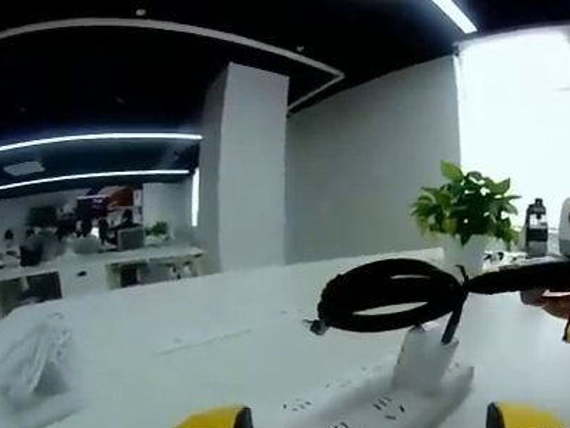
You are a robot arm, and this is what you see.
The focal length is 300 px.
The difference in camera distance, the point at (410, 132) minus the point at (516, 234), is 1.86m.
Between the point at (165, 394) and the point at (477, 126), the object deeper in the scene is the point at (477, 126).
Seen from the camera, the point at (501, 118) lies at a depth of 1.92m.
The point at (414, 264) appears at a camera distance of 0.15m.
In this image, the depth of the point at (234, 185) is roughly 2.80m.
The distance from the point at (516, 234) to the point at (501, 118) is 1.80m.
